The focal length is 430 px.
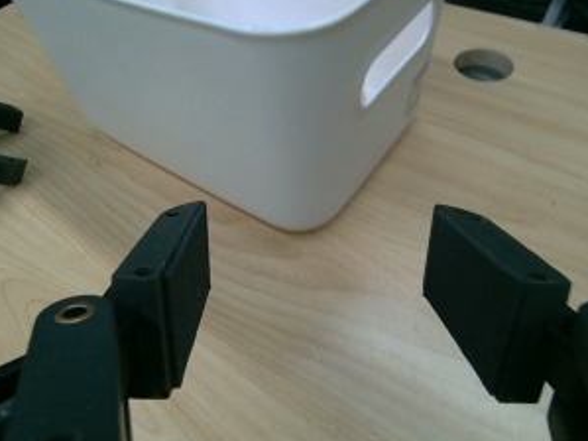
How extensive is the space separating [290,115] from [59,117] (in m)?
0.28

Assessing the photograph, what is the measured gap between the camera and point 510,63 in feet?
1.25

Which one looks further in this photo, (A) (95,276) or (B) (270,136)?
(A) (95,276)

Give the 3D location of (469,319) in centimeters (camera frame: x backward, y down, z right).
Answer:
(-8.6, 2.0, 3.5)

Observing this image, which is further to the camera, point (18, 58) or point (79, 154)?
point (18, 58)

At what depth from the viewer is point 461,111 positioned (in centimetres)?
34.7

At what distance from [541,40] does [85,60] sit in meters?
0.39

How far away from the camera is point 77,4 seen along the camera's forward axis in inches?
8.32

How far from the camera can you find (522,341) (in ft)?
0.24

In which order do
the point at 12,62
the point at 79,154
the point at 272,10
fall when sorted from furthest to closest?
the point at 12,62 > the point at 272,10 > the point at 79,154

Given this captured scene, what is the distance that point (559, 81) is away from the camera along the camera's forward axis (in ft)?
1.19

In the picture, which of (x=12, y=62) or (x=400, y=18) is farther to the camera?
(x=12, y=62)

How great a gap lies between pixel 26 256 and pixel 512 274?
0.31 m

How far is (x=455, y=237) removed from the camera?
91 millimetres

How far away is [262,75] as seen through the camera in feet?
0.57

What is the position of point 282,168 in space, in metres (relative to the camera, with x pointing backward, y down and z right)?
(-0.223, -0.027, -0.006)

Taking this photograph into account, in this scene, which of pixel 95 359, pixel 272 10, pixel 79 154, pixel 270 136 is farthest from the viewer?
pixel 272 10

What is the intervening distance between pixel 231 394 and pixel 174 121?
15.5cm

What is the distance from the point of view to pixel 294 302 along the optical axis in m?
0.26

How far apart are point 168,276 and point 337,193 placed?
19.6 centimetres

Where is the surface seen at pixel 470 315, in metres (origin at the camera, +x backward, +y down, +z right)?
(-0.085, 0.019, 0.035)

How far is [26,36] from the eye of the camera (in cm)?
46.6

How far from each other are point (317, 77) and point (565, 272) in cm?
19.2
